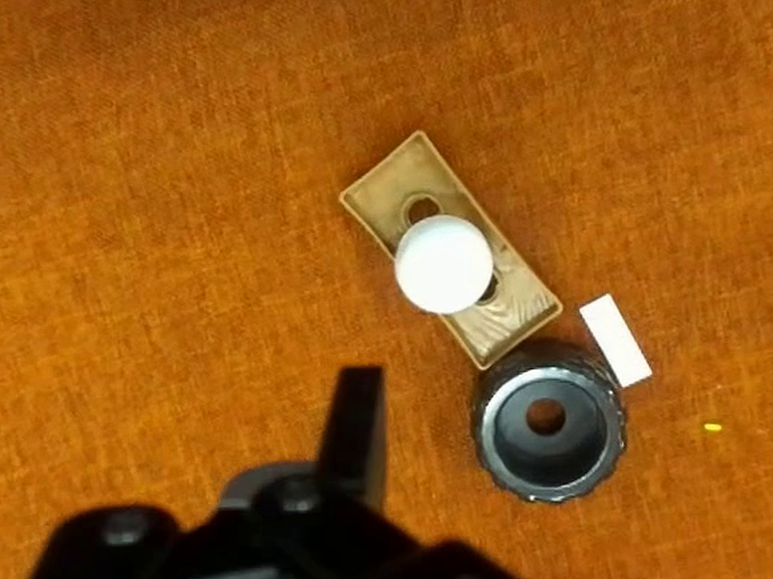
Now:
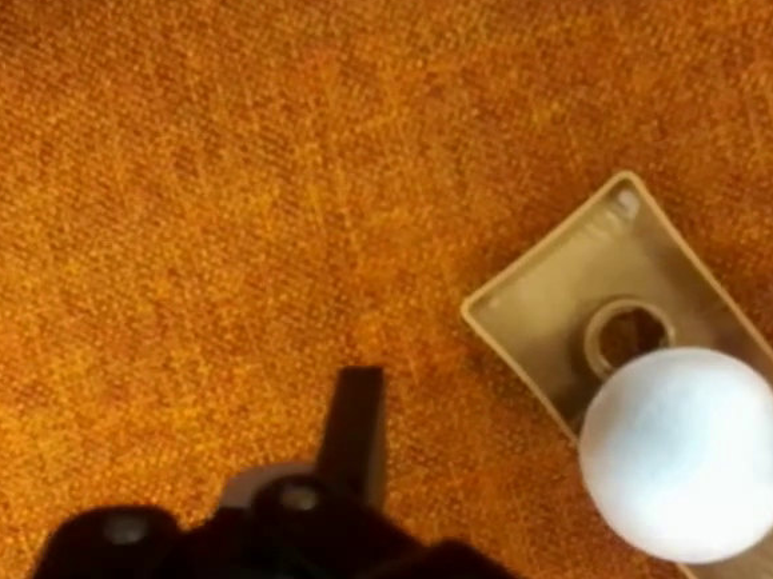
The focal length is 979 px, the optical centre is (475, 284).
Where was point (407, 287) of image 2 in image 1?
[313, 186]
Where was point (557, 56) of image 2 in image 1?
[388, 70]
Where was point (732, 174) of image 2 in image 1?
[473, 132]
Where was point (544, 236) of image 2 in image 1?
[381, 161]
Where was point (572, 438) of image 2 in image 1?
[393, 261]
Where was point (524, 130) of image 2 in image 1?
[371, 107]
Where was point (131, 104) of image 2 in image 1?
[166, 88]
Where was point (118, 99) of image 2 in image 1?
[158, 84]
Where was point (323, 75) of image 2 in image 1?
[269, 76]
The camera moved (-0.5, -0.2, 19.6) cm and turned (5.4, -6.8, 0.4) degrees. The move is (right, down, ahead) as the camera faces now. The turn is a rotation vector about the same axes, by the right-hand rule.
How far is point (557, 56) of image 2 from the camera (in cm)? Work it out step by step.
Match in image 1: (388, 70)
Lens distortion: small
Corrected for the turn = (388, 70) rotated by (-5.4, 6.8, -0.4) degrees = (504, 166)
Parallax in y = 166 - 56 = 110 px
Pixels from centre = 166 - 284 = -118 px
Depth = (focal length * move down - pixels from centre * move ahead) / parallax = (979 * (-0.2) - (-118) * 19.6) / 110 = (-195.8 - (-2312.8)) / 110 = 2117 / 110 = 19.2 cm
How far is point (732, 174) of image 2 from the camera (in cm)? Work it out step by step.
Match in image 1: (473, 132)
Lens distortion: small
Corrected for the turn = (473, 132) rotated by (-5.4, 6.8, -0.4) degrees = (588, 224)
Parallax in x = 588 - 732 = -144 px
Pixels from centre = 588 - 475 = 113 px
Depth = (focal length * move right - pixels from centre * move ahead) / parallax = (979 * (-0.5) - 113 * 19.6) / (-144) = (-489.5 - 2214.8) / (-144) = -2704.3 / (-144) = 18.8 cm
